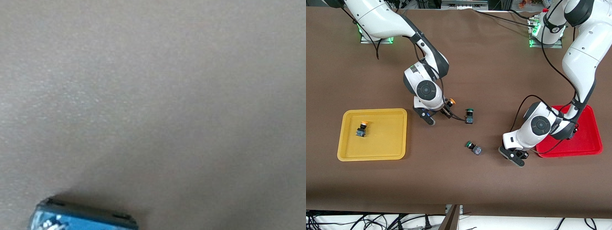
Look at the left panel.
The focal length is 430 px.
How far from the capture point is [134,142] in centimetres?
16.1

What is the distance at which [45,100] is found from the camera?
6.21 inches

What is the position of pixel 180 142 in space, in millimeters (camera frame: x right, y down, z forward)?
(10, 10, 163)

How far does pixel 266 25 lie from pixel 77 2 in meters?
0.073

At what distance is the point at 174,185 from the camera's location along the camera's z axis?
16.1 centimetres

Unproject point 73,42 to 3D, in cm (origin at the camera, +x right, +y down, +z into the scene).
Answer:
(-3.0, -2.7, 16.1)

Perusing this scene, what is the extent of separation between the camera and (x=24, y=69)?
0.158 metres

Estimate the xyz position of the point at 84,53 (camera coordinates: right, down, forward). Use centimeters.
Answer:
(-2.6, -2.3, 16.1)

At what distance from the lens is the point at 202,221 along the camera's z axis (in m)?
0.161

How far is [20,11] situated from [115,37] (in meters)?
0.038

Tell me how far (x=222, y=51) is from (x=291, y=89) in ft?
0.097

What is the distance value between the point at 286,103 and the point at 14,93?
4.05 inches

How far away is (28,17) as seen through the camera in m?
0.159

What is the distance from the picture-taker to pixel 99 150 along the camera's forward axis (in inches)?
6.24

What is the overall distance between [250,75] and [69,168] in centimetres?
7.7

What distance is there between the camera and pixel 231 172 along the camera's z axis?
0.539ft

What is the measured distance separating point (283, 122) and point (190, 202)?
0.153ft

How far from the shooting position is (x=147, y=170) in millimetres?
160
